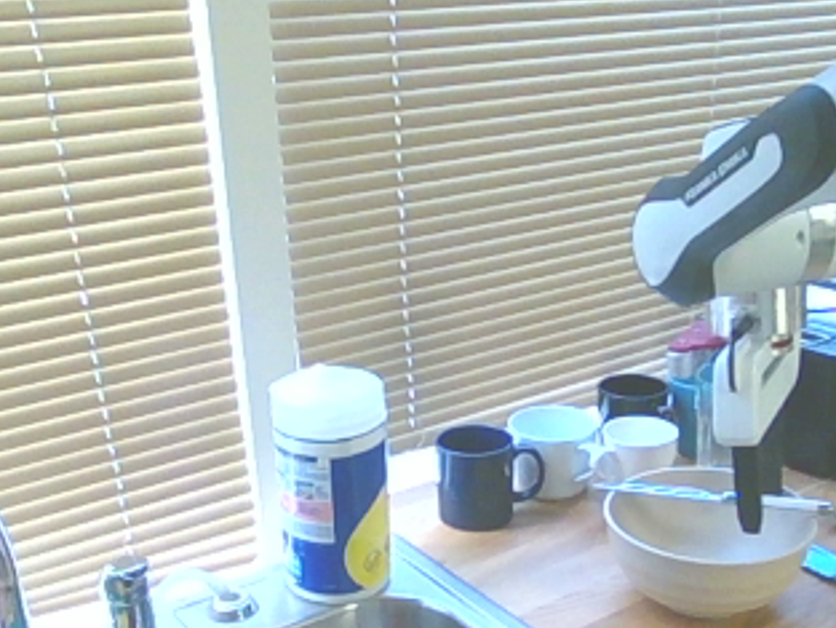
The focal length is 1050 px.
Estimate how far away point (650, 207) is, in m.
0.786
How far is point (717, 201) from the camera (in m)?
0.705
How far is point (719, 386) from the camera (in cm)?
85.8
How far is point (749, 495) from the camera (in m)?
0.920
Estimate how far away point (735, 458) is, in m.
0.908
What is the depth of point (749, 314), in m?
0.880
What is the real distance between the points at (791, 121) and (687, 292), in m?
0.179
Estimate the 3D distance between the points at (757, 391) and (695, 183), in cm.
21.0
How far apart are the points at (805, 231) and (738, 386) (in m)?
0.138
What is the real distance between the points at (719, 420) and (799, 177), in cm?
27.7
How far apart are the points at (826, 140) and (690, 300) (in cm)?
20.1
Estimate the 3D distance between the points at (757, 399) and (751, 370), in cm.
2.7
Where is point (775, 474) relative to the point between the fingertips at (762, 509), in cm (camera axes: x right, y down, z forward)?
2.1, -3.1, 2.4
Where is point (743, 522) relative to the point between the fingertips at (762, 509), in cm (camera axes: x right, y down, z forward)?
-3.0, 1.0, -3.7
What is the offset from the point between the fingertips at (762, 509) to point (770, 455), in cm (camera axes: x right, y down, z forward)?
1.5, -4.9, 2.1
